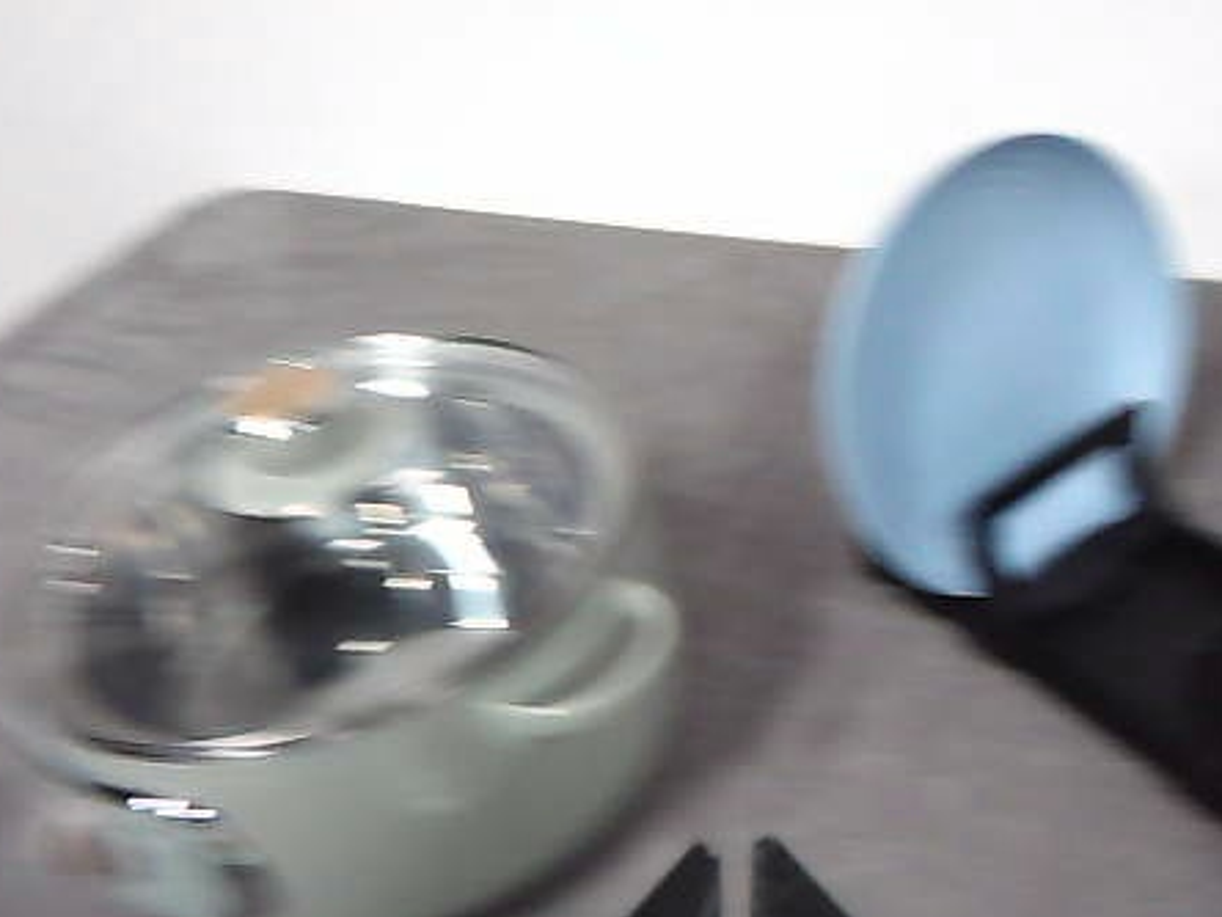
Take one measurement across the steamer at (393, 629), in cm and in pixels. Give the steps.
Real size ≈ 23.7 cm
Edge pixels: (16, 743), (657, 551)
Size in pixels = √((657 − 16)² + (743 − 551)²) = 669 px
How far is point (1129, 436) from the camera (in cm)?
56.9
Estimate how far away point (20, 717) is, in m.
0.437
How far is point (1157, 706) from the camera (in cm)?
52.0
